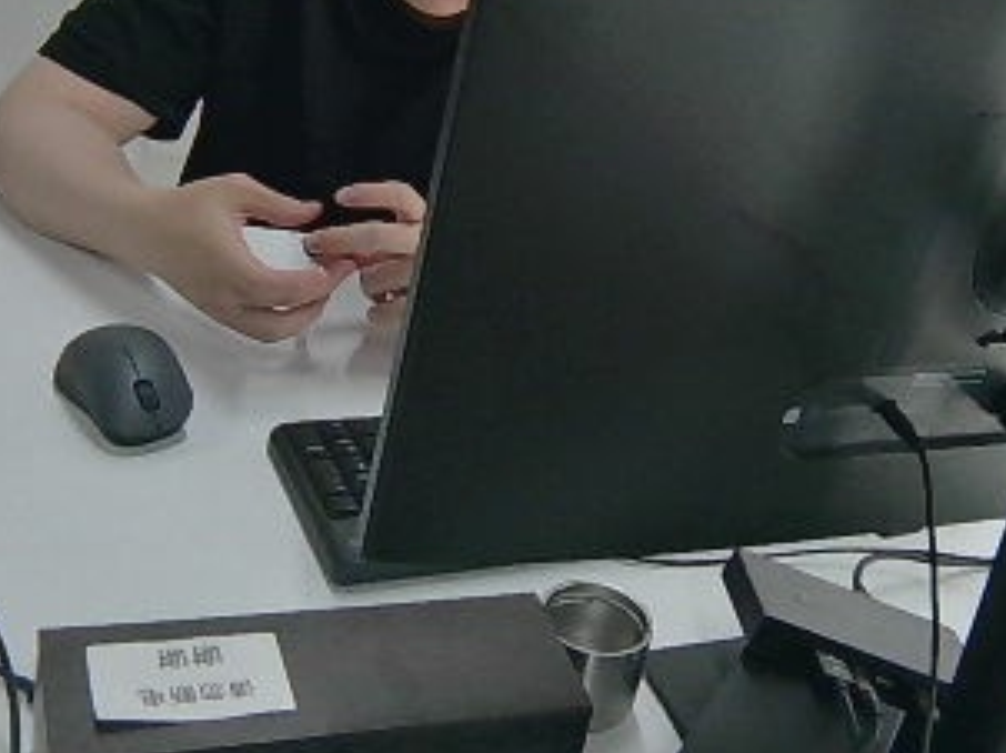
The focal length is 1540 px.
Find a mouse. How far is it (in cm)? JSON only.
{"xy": [118, 368], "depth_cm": 91.3}
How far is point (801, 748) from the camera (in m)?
0.714
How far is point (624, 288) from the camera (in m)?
0.587
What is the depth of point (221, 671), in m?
0.649
